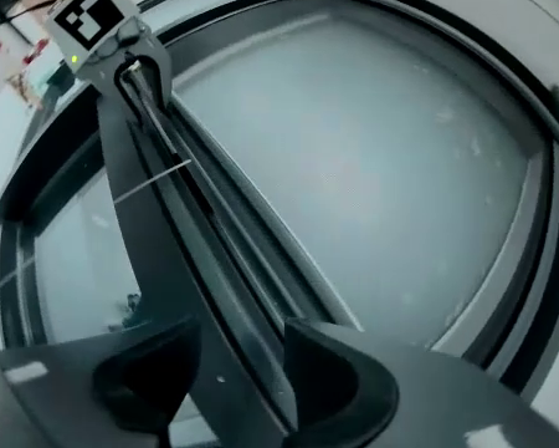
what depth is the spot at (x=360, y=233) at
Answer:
roughly 246 millimeters
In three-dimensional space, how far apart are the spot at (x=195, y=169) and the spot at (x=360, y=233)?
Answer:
roughly 217 millimeters
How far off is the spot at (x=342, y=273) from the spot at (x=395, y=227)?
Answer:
roughly 100 millimeters
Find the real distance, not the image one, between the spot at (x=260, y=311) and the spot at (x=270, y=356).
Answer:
roughly 35 millimeters
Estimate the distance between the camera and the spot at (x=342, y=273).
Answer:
roughly 230 millimeters
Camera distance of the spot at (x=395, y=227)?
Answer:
roughly 248 millimeters
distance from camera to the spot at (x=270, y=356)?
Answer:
roughly 124 millimeters
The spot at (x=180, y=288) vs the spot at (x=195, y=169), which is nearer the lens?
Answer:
the spot at (x=180, y=288)
